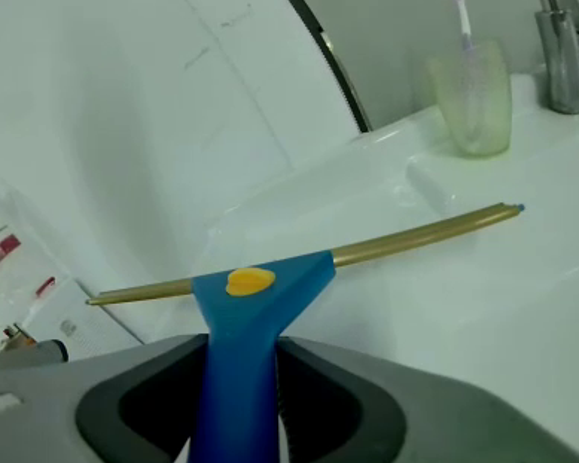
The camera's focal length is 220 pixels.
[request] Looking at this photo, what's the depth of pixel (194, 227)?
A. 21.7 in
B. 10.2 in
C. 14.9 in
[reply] C
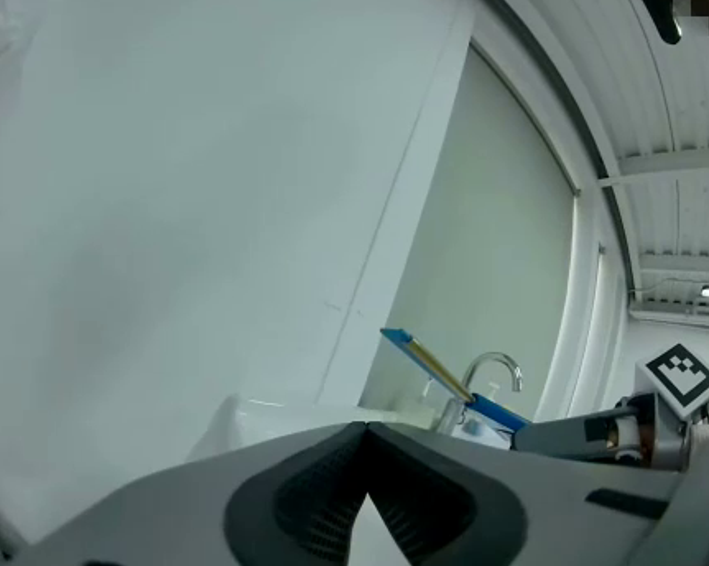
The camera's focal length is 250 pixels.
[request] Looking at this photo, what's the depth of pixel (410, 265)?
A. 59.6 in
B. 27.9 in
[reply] B
